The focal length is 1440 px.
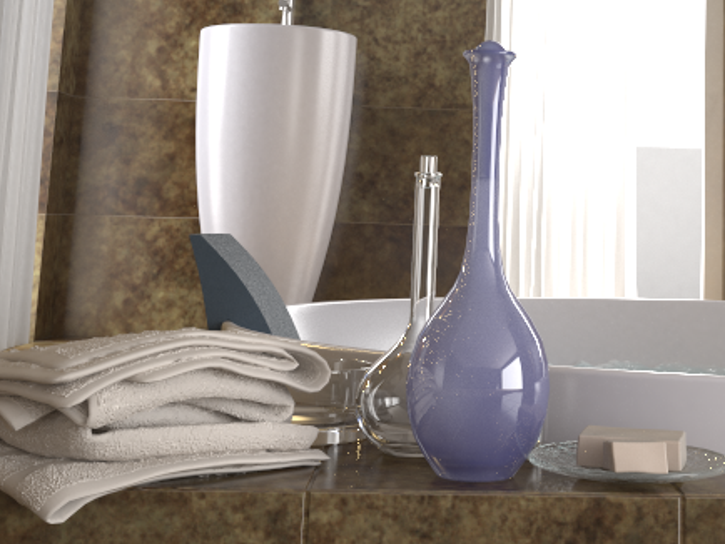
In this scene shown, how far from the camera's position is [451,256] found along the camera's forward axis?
4550mm

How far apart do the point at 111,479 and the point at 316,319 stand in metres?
1.39

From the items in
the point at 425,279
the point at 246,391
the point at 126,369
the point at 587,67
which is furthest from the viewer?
the point at 587,67

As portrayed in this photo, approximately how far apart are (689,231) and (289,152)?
3438mm

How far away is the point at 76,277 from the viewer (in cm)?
460

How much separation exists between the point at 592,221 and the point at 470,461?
319 cm

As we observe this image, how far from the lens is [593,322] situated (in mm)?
3138

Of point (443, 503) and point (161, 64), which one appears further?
point (161, 64)

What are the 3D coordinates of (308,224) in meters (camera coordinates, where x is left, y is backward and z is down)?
(0.15, -4.21, -0.14)

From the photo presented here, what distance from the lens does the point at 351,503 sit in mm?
1362

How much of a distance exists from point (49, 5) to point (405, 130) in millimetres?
1158

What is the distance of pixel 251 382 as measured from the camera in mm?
1440

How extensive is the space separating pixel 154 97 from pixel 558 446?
3.27 m

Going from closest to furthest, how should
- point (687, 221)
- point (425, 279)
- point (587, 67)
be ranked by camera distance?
point (425, 279)
point (587, 67)
point (687, 221)

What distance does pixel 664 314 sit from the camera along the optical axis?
3169 mm

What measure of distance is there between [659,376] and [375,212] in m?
3.05

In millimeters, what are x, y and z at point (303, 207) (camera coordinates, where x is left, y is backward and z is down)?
(166, -4188, -183)

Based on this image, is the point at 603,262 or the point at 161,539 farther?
the point at 603,262

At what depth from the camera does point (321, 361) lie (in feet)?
4.90

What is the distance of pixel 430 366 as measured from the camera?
1389mm

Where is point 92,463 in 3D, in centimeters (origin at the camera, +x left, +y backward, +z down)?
(23, -137, 16)

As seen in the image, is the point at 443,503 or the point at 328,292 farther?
the point at 328,292

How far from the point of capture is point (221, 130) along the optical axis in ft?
13.7
